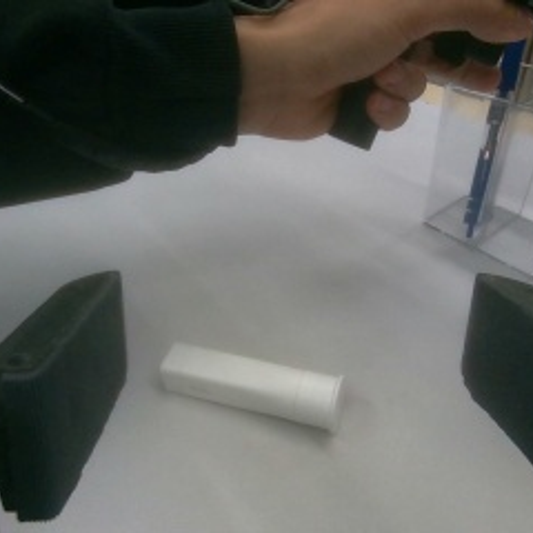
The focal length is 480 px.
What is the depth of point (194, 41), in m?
0.202
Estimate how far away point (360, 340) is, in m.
0.268
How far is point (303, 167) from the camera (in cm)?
42.6
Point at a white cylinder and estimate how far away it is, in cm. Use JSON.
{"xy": [254, 385], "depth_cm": 22.5}
